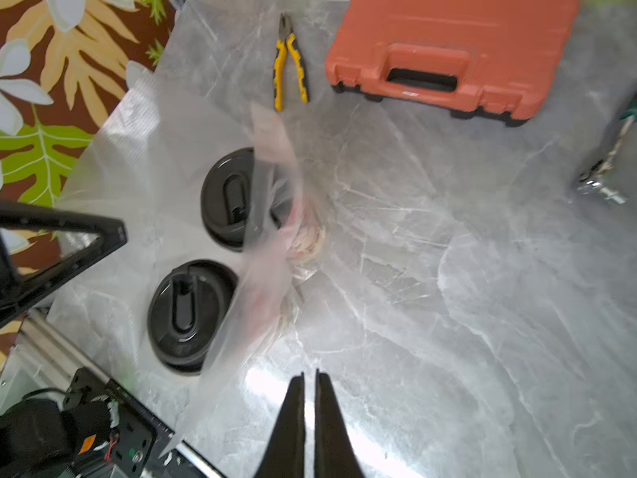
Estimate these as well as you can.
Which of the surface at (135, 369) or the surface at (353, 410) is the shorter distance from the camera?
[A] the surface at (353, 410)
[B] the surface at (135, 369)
A

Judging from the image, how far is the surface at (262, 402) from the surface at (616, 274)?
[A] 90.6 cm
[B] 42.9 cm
B

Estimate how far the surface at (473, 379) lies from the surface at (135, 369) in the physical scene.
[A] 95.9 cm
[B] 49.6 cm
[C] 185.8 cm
B

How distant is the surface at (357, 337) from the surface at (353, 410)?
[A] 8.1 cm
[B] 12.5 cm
A

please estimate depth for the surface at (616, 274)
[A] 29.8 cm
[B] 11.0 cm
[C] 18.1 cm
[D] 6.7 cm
A

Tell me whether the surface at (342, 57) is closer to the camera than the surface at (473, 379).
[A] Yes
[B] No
B

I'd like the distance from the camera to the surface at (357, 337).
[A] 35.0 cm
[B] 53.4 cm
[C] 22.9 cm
A

